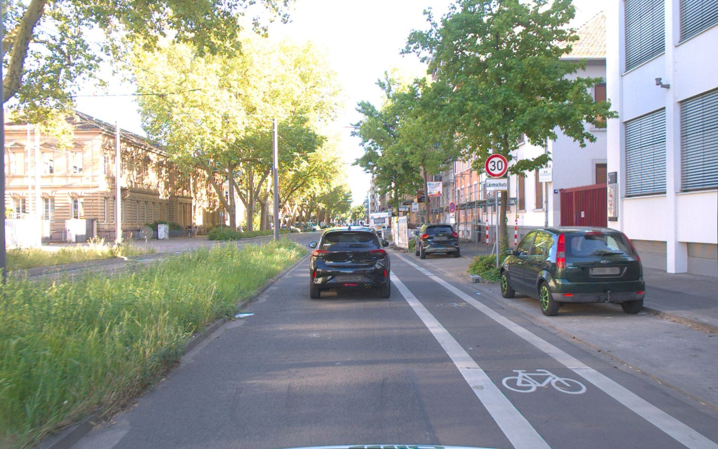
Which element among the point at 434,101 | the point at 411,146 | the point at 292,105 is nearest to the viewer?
the point at 434,101

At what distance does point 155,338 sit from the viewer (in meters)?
6.14

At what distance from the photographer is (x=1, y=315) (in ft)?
16.9

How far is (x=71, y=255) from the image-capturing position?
986 inches

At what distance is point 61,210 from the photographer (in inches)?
2253

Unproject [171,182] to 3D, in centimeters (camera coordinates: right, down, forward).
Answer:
(-2552, -490, 7986)

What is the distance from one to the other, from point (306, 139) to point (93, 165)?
2110 centimetres

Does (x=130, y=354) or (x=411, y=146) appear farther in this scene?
(x=411, y=146)

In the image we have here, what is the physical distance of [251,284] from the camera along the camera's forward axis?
504 inches

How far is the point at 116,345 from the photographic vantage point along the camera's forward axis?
225 inches

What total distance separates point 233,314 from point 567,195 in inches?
731

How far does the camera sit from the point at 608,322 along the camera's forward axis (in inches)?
371

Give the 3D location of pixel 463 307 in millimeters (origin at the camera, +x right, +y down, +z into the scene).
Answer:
(1845, 1539, 11294)

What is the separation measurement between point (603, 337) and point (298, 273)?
11.9m

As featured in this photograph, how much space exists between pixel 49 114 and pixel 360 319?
21442mm

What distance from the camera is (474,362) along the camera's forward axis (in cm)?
671

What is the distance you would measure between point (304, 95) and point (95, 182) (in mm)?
23166

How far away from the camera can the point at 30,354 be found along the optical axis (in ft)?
14.4

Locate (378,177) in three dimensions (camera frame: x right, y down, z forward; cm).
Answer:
(117, -356, 5255)

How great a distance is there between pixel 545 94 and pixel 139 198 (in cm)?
6001

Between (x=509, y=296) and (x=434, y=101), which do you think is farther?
(x=434, y=101)

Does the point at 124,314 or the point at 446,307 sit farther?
the point at 446,307

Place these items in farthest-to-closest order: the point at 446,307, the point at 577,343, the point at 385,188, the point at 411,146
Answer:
the point at 385,188 → the point at 411,146 → the point at 446,307 → the point at 577,343
